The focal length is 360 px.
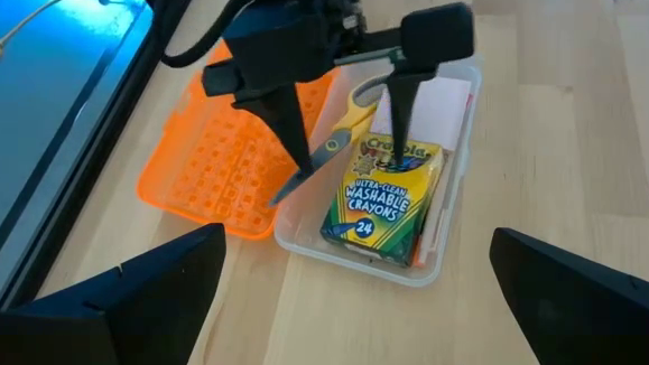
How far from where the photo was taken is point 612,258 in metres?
0.270

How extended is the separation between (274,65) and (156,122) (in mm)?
287

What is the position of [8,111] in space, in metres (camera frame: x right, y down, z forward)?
(-1.692, -0.381, 1.929)

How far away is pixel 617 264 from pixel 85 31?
2653 mm

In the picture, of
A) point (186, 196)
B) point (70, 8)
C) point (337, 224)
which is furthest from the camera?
point (70, 8)

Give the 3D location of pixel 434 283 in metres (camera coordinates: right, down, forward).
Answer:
(0.087, 0.081, 0.287)

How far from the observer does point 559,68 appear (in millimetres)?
355

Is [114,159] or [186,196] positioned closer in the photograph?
[186,196]

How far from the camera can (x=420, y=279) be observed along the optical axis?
0.283m

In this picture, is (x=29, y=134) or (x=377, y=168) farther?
(x=29, y=134)

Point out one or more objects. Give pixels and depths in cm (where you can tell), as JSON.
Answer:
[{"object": "clear case", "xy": [395, 270]}, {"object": "green-yellow crayon box", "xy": [381, 199], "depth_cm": 28.5}, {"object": "yellow-handled scissors", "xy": [340, 128], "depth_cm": 33.2}, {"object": "orange lid", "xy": [216, 161], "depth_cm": 36.8}]

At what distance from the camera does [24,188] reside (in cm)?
165.7

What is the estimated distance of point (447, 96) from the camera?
322 millimetres

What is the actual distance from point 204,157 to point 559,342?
0.346 metres

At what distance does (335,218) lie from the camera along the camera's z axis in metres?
0.294

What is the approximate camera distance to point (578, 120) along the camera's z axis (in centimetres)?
32.6

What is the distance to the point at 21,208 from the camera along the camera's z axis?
1607 millimetres
